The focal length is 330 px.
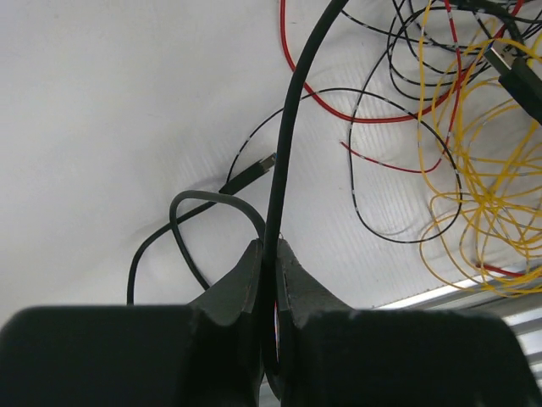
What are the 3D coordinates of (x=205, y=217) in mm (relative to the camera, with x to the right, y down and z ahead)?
(-47, 5, 271)

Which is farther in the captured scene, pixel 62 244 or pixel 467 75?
pixel 62 244

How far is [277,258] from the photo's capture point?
0.117 meters

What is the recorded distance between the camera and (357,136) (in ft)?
0.783

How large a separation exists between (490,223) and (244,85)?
0.688 ft

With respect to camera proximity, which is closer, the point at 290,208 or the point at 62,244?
the point at 290,208

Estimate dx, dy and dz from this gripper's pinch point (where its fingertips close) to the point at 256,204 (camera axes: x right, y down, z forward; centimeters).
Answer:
(-0.4, -2.2, 11.3)

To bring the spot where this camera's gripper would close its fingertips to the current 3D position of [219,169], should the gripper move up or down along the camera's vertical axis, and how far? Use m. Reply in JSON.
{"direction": "up", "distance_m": 0.050}

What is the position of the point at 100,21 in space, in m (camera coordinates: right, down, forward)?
(-0.120, -0.142, 0.246)

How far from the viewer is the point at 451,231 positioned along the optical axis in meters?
0.245

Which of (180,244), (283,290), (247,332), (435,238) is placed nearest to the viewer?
(247,332)

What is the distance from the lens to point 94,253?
29.4 centimetres

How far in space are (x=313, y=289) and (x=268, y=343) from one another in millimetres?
37

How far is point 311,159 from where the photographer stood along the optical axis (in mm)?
248

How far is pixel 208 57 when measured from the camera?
241 millimetres

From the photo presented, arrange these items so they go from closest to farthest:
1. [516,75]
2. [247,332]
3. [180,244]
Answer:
[247,332] → [516,75] → [180,244]

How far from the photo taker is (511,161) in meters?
0.226

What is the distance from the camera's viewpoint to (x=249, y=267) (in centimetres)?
10.7

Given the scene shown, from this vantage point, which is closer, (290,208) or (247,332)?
(247,332)

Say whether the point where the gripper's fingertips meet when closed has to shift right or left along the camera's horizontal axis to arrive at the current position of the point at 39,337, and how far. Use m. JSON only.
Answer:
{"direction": "left", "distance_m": 0.020}

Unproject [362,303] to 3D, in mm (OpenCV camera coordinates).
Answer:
(83, 75, 270)

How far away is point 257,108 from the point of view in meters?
0.244

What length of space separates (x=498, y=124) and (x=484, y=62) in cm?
4.2

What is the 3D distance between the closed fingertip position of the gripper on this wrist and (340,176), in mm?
123

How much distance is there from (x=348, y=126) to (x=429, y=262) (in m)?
0.123

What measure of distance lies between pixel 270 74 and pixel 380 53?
78mm

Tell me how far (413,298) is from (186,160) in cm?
21.3
